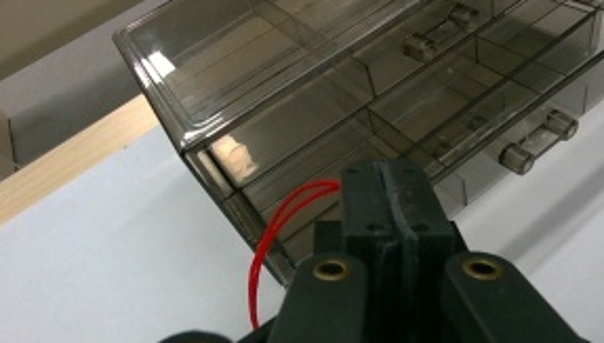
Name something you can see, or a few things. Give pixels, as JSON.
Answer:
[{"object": "clear handle", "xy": [537, 139]}]

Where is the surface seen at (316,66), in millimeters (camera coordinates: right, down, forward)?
(6, -40, 173)

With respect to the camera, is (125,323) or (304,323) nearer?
(304,323)

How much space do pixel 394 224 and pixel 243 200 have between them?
0.383 feet

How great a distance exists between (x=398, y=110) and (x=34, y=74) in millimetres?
2380

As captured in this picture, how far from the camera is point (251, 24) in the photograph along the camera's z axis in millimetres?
231

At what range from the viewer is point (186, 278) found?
26.7 cm

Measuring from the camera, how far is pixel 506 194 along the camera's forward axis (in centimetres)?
23.2

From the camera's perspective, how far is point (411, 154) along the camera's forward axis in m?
0.221

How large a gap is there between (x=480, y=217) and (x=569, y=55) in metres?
0.110

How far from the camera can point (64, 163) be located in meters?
0.426

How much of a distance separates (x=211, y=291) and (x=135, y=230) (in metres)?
0.082

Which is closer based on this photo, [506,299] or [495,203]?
[506,299]

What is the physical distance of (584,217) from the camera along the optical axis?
0.209 metres

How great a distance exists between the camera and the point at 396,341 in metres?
0.084

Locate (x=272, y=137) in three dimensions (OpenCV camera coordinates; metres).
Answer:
(-0.011, -0.014, 0.185)

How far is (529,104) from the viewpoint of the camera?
174mm
